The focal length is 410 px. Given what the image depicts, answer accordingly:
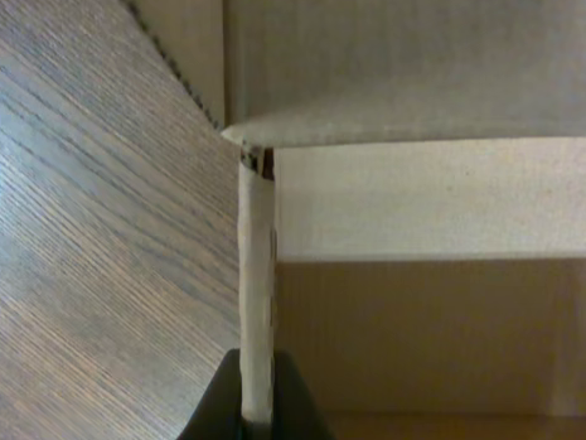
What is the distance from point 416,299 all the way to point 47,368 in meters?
0.168

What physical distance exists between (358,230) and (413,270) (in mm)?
29

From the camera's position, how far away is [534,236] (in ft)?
0.561

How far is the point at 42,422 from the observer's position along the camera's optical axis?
0.601 feet

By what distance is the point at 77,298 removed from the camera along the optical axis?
174mm

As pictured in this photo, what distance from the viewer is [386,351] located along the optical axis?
7.03 inches

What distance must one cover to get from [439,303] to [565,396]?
72 millimetres

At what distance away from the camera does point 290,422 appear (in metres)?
0.062

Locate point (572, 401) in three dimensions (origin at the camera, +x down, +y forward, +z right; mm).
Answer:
(79, 187, 121)

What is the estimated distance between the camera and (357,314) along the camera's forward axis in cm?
17.5

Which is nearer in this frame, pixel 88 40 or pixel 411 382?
pixel 88 40

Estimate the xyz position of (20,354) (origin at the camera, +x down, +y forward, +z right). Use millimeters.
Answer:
(62, 177, -125)

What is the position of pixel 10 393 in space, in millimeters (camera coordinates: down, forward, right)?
(82, 180, -133)

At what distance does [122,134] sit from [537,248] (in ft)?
0.573

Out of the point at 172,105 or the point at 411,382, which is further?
the point at 411,382

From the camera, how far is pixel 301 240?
0.167m

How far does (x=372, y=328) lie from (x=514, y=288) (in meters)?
0.060

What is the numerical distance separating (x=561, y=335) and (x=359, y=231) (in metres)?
0.098

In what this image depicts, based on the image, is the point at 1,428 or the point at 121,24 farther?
the point at 1,428

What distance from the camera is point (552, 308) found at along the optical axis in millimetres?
178

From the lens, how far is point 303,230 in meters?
0.166
